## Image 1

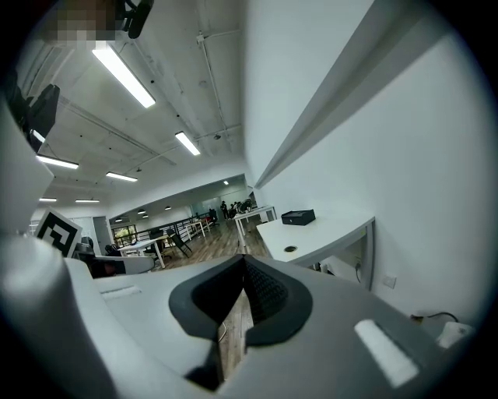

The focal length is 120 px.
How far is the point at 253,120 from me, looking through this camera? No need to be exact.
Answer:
1.9 m
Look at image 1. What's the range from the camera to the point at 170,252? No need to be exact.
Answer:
3.3 m
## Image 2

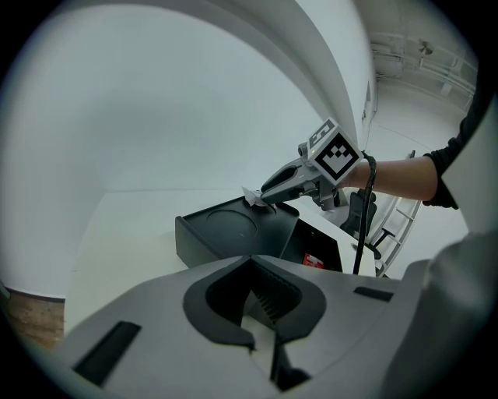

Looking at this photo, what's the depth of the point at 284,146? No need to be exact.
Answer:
0.6 m
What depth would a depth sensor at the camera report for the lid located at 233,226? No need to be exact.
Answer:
0.2 m
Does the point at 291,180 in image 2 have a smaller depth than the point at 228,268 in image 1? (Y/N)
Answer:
N
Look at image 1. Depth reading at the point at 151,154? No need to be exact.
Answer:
3.5 m
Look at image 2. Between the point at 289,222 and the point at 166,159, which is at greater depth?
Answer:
the point at 166,159
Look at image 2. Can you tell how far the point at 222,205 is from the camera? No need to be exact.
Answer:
0.2 m
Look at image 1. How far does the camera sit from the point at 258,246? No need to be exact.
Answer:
2.7 m
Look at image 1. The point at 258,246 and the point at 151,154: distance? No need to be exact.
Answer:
4.8 m
